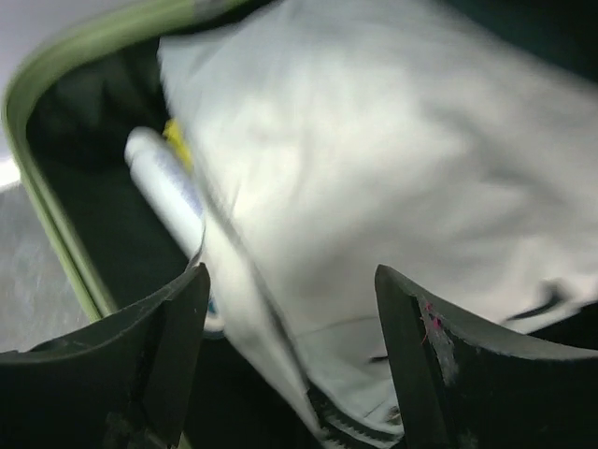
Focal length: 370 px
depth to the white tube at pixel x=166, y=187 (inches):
11.5
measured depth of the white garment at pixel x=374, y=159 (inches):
8.2
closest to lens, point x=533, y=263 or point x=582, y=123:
point x=533, y=263
